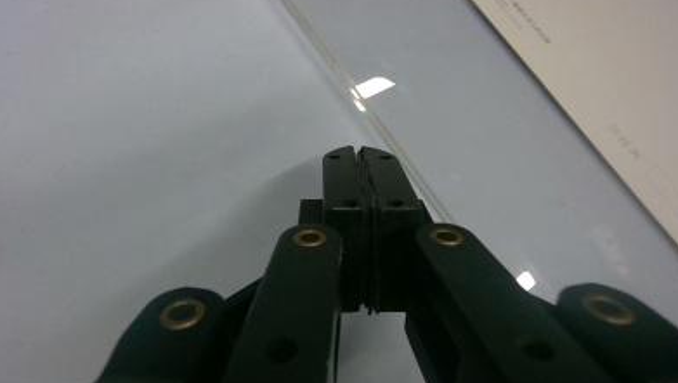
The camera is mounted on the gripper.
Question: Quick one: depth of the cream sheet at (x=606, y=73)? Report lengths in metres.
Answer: 0.156

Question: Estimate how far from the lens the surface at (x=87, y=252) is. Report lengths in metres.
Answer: 0.088

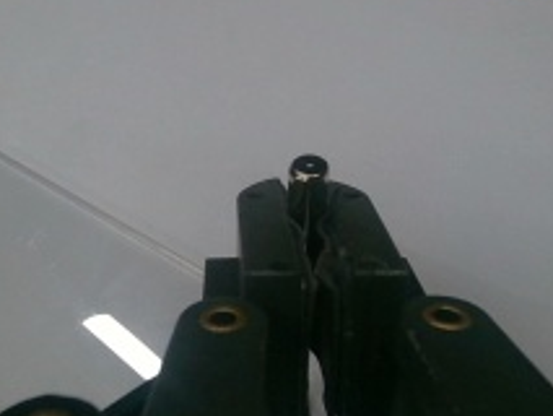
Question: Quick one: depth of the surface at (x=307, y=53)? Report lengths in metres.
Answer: 0.207

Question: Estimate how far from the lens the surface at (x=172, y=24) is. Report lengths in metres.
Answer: 0.231

